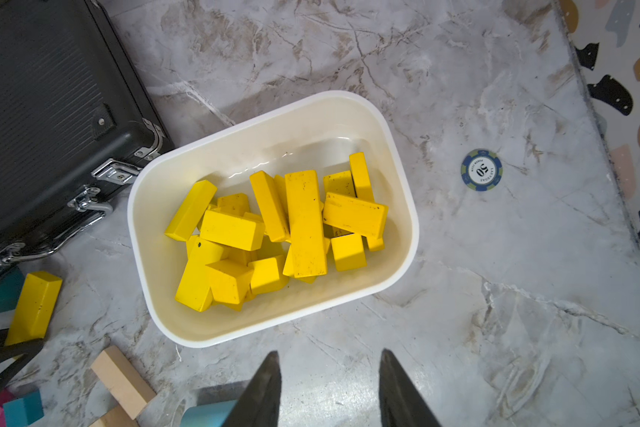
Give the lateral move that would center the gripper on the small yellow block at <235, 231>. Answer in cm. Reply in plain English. The lateral shift required before the jaws line up with the small yellow block at <235, 231> is 8.7cm to the left.
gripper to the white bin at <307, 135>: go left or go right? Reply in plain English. In this image, the white bin at <307, 135> sits on the gripper's left.
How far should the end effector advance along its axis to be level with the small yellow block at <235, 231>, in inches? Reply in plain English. Depth-wise, along the approach, the small yellow block at <235, 231> lies in front of the fingers by 5.2in.
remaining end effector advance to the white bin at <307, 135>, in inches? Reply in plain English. The axial distance from the jaws to the white bin at <307, 135> is 8.2in.
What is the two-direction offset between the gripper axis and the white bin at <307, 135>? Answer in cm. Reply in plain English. The alignment correction needed for the white bin at <307, 135> in gripper coordinates is 2.6cm to the left and 4.6cm up.
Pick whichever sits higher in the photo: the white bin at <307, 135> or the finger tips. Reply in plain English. In the photo, the white bin at <307, 135> appears higher than the finger tips.
